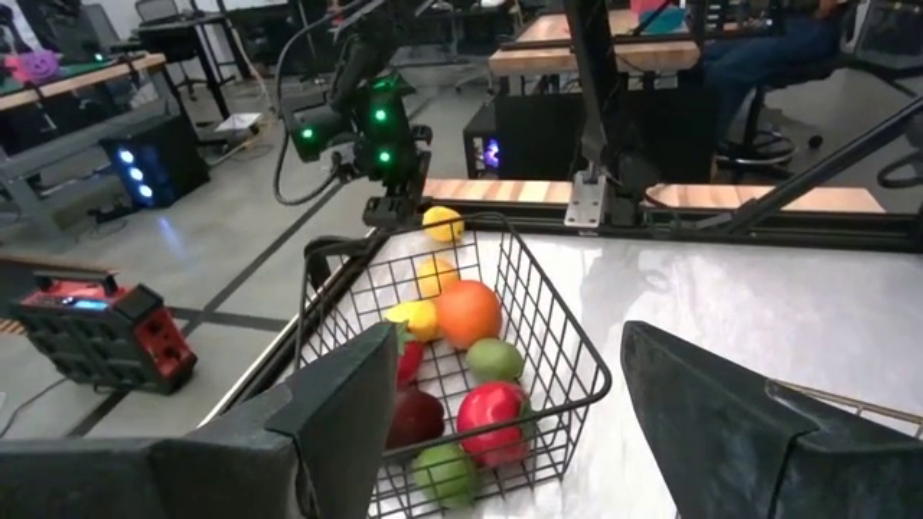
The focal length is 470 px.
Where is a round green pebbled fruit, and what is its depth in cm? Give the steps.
Pixel: (495, 359)
Opposite edges: (466, 360), (524, 360)
Apparent size = 524 - 466 = 58 px
Real size ≈ 5.7 cm
Depth = focal length * real size / apparent size = 470 * 5.7 / 58 = 46.2 cm
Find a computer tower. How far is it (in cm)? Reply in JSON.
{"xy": [155, 157], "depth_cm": 303.1}
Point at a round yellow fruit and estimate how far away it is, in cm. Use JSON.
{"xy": [440, 268], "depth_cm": 61.0}
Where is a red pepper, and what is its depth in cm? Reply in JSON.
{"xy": [495, 404], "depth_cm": 38.0}
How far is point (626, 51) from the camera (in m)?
1.761
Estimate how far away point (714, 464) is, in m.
0.074
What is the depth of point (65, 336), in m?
1.627
